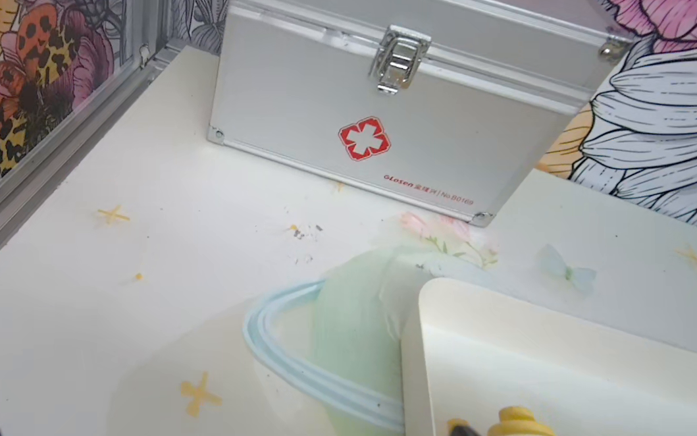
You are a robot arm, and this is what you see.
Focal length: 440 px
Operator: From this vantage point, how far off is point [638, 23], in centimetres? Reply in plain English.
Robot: The range from the camera to point [638, 23] is 45.6 cm.
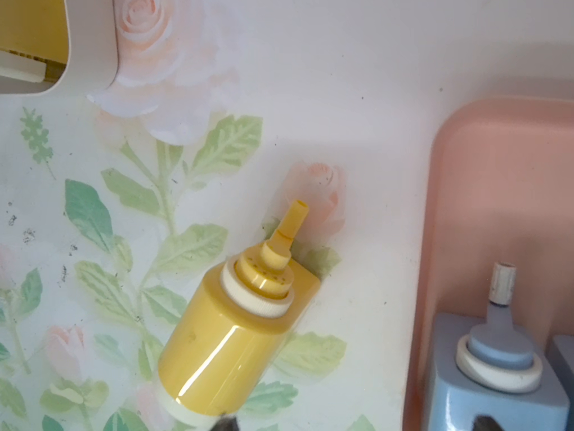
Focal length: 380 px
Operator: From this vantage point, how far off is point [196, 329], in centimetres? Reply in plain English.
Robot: The range from the camera to point [196, 329] is 17.5 cm.
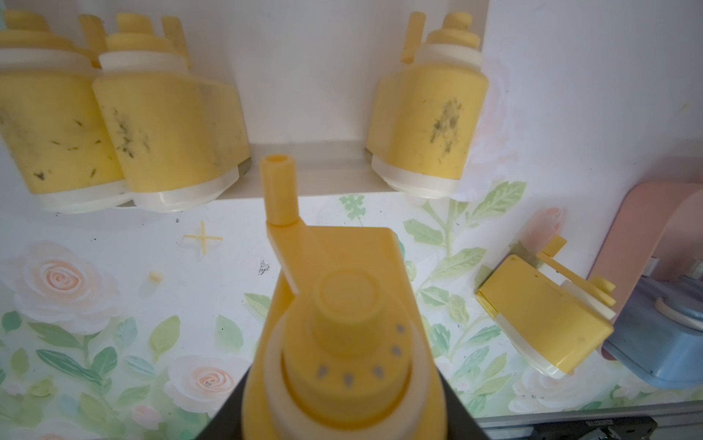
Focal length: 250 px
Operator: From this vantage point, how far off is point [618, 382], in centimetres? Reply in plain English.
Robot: The range from the camera to point [618, 382] is 35.7 cm.
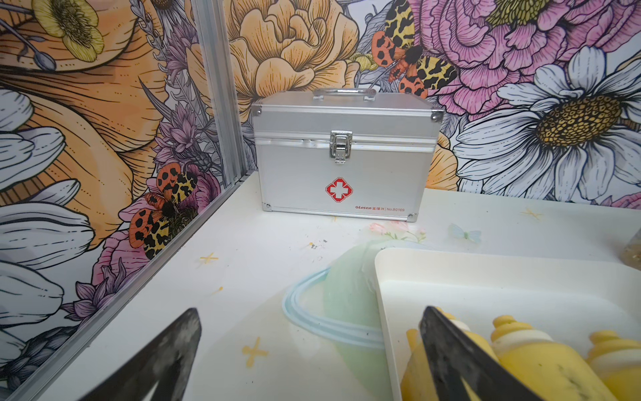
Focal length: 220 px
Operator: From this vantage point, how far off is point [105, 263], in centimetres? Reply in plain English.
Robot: The range from the camera to point [105, 263] is 28.7 cm.
